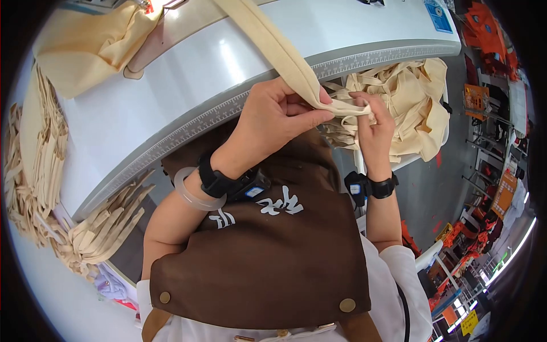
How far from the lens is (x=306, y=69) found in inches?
5.48

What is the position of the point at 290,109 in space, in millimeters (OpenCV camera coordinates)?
(22, -73, 206)

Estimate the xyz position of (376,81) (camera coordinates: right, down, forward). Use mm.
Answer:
(344, -290, 456)

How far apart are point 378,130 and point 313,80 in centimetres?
13.5

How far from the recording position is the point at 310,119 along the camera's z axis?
0.575ft

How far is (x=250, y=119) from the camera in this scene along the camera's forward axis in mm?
166

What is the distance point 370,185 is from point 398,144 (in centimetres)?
44.7

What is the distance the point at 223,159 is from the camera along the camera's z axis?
18.6 cm

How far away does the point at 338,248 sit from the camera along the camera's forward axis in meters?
0.15

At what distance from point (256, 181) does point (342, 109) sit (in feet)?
0.45

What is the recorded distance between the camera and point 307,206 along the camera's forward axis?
21.4 centimetres

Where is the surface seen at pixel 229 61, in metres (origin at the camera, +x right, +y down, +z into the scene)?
(-0.052, -0.128, 0.179)

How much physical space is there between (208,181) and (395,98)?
0.70 m

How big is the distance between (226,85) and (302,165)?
22.1 centimetres

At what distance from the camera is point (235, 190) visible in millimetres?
225

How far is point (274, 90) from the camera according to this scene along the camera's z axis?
15.8 centimetres

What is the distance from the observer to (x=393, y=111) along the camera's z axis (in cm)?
54.7
